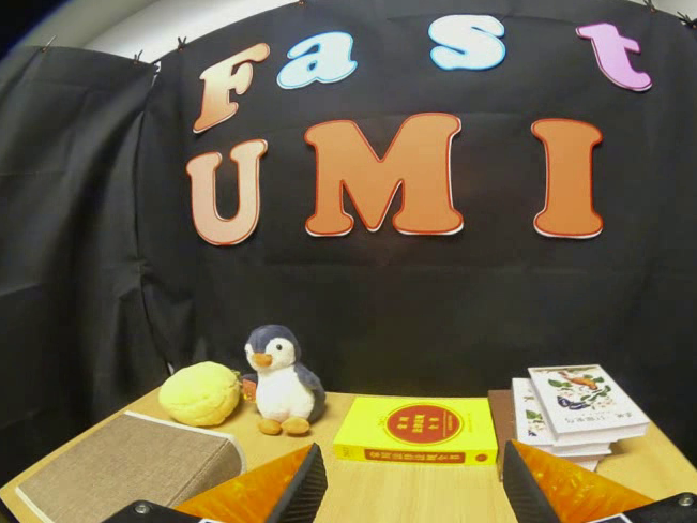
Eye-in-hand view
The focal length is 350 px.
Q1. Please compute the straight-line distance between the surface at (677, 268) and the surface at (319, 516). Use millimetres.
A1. Approx. 893 millimetres

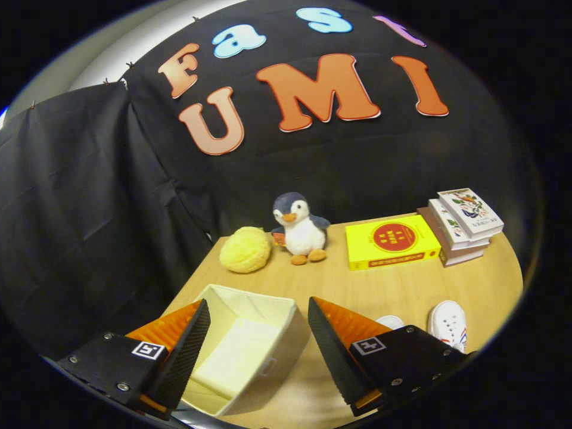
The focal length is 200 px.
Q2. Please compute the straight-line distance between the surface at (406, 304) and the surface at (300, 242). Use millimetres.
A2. Approx. 341 millimetres

